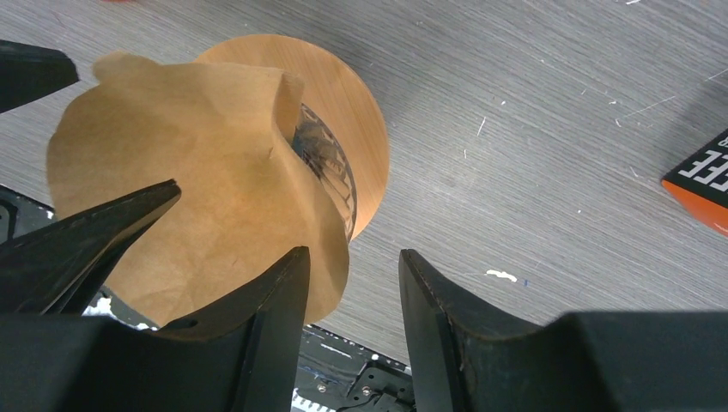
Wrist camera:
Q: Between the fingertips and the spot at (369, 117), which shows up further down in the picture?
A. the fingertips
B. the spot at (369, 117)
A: A.
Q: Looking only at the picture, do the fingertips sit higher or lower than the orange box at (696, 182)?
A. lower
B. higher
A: A.
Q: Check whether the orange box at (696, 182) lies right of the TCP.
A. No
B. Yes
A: B.
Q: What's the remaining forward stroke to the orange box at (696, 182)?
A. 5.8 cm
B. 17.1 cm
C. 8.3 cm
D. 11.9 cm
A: D.
